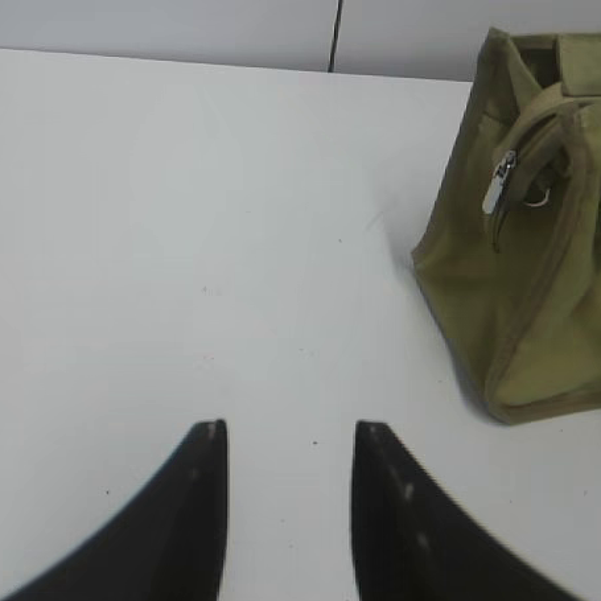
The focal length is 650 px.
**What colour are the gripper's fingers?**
Black

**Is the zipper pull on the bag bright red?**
No, the zipper pull is silver.

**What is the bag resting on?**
A white surface

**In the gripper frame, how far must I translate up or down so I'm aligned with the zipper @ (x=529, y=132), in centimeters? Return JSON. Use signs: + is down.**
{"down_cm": -3}

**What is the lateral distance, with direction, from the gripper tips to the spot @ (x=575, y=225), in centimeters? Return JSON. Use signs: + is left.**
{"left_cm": -15}

